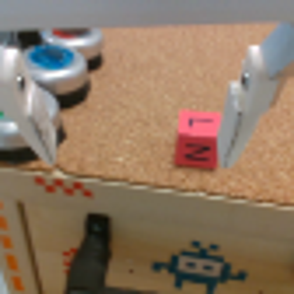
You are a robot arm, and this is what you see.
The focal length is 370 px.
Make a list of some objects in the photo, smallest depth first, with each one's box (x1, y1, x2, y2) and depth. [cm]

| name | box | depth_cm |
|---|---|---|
| red letter cube | [175, 108, 220, 168] | 28.9 |
| black drawer handle | [66, 214, 112, 294] | 30.7 |
| silver button with blue top | [24, 46, 88, 94] | 36.6 |
| silver button with red top | [42, 28, 102, 60] | 42.0 |

